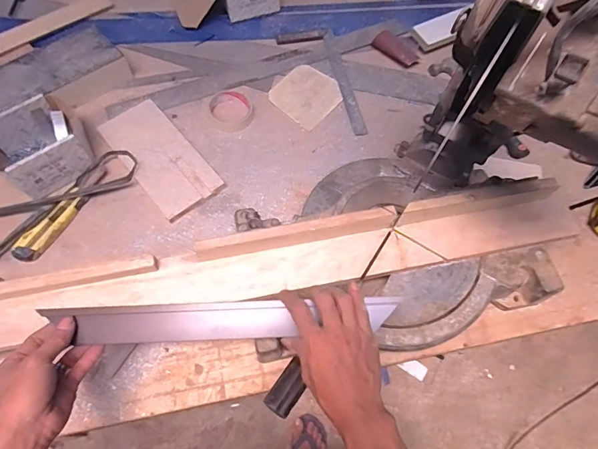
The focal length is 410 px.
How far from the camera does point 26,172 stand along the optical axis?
0.64m

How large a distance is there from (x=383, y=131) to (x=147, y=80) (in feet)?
1.60

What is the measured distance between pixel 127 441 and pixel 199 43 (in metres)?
1.16

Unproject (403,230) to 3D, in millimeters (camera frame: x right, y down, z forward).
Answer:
(154, 8, 596)

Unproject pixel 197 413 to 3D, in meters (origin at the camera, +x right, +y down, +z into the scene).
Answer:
(-0.320, 0.596, 1.280)

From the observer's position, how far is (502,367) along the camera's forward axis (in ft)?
4.51

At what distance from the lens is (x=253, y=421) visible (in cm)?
127.3

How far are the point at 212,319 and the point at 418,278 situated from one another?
30.0 cm

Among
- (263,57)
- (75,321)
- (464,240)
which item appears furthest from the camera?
(263,57)

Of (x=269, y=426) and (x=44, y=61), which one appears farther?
(x=269, y=426)

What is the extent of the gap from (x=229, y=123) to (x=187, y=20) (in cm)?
29.9

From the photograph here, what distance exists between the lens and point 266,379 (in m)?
0.60

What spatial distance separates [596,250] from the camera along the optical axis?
0.69 m

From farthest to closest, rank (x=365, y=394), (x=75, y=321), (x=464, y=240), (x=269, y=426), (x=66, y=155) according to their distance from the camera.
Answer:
1. (x=269, y=426)
2. (x=66, y=155)
3. (x=464, y=240)
4. (x=75, y=321)
5. (x=365, y=394)

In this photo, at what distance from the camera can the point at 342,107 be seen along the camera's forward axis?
0.82 metres

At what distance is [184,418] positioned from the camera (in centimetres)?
127.8

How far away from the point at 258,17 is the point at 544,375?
4.645 ft

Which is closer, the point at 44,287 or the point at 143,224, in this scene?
the point at 44,287

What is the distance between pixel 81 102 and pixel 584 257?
945mm

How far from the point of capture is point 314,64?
867 millimetres

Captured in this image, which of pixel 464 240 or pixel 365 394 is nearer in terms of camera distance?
pixel 365 394

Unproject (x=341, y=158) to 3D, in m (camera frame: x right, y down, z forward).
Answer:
(0.081, -0.126, 0.774)

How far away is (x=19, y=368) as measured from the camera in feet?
1.43
